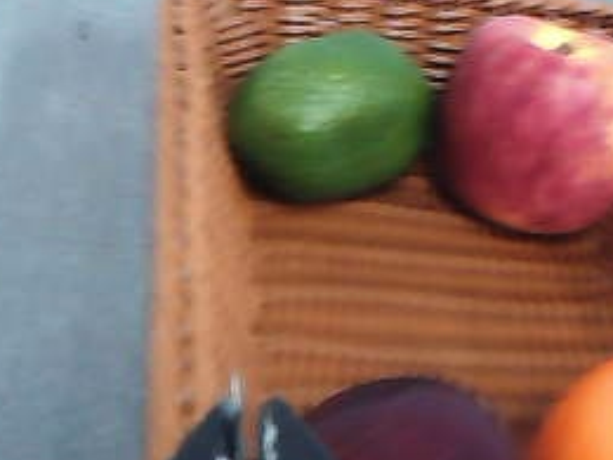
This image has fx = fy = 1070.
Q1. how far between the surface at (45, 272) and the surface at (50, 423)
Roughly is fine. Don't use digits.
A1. six centimetres

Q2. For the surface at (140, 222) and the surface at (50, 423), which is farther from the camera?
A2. the surface at (140, 222)

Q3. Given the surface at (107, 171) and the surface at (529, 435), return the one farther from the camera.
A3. the surface at (107, 171)

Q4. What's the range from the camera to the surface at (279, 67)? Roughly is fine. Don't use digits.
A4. thirty-six centimetres

